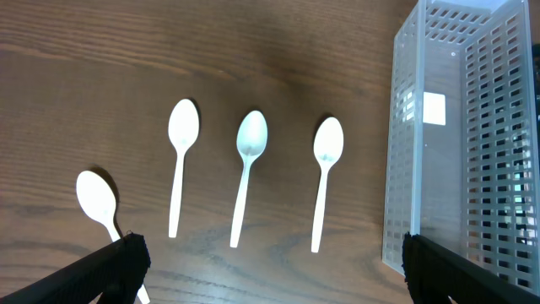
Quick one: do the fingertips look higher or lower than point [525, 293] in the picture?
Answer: higher
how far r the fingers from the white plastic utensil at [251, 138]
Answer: 253 millimeters
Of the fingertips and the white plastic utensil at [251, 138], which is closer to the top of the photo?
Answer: the white plastic utensil at [251, 138]
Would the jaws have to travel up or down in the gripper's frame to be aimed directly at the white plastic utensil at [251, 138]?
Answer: down
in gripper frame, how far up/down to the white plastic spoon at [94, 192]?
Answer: down: 111 millimeters
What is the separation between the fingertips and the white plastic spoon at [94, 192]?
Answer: 306 millimeters
